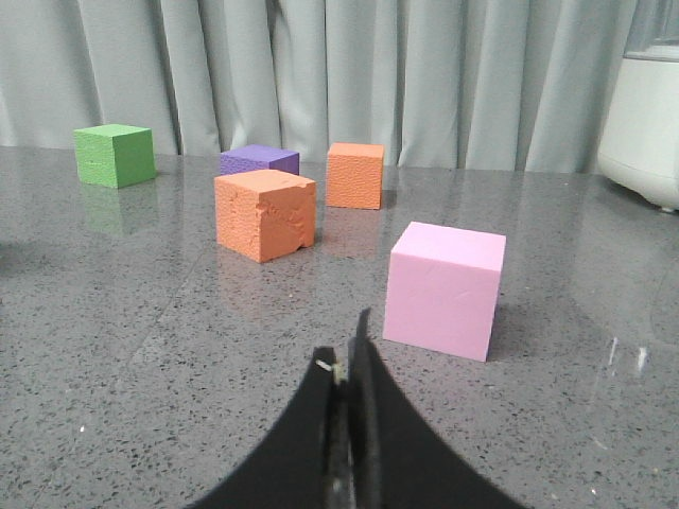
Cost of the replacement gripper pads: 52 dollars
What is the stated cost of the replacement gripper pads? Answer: 52 dollars
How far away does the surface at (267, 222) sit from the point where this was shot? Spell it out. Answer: Forty-two centimetres
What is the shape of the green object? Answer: The green object is shaped like a rectangular block.
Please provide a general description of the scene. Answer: Several coloured blocks rest on a dark, speckled surface, with pale curtains hanging behind it. A white object with a rounded base stands at the right edge, and the dark tips of a gripper extend into view from the bottom.
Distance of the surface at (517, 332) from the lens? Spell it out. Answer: Thirty-four centimetres
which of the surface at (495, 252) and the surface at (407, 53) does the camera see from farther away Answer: The surface at (407, 53)
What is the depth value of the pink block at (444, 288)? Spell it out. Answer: Thirty centimetres
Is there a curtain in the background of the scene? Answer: Yes, a pale curtain hangs in the background.
